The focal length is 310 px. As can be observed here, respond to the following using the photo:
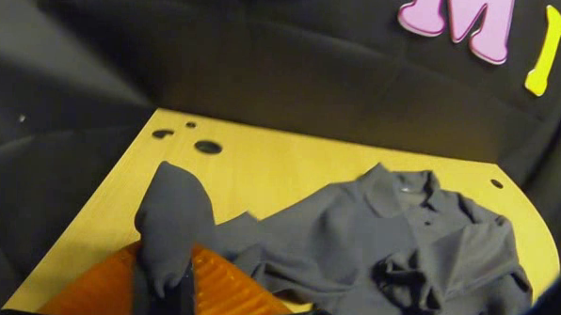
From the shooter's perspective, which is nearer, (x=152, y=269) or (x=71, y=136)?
(x=152, y=269)

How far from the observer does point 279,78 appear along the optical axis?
594 mm

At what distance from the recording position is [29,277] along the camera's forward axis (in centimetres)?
21.4

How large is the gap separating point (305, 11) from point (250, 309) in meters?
0.52

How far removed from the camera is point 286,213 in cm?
44.9

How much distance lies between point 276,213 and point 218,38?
1.196 feet

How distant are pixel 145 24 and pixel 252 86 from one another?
259 mm

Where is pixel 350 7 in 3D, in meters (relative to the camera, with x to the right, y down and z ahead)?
(0.153, -0.293, 0.484)

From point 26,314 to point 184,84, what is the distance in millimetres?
608

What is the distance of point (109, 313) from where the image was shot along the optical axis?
73 mm

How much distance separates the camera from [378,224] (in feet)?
1.59

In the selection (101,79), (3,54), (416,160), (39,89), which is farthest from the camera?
(416,160)

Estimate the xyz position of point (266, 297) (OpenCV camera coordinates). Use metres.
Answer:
(0.000, 0.058, 0.101)

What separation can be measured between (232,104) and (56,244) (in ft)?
1.58

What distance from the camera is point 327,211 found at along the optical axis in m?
0.47

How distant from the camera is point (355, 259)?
388mm

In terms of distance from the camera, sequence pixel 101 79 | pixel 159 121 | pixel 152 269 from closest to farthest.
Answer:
pixel 152 269, pixel 101 79, pixel 159 121

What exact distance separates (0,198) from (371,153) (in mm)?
869

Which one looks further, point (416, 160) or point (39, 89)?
point (416, 160)

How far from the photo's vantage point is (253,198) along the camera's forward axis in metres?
0.48

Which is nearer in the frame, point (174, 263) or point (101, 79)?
point (174, 263)

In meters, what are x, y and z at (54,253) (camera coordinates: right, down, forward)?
(-0.239, 0.140, 0.258)

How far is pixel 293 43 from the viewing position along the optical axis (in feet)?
1.74
